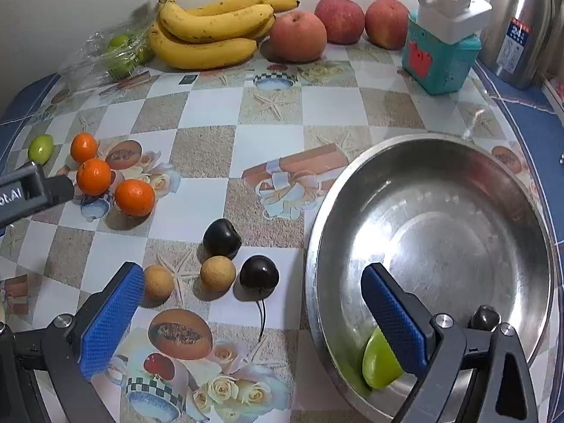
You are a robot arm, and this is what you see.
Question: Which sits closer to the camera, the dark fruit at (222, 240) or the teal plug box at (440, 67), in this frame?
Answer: the dark fruit

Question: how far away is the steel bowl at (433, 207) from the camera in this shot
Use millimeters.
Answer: approximately 188 mm

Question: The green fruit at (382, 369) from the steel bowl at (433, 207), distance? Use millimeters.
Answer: approximately 140 mm

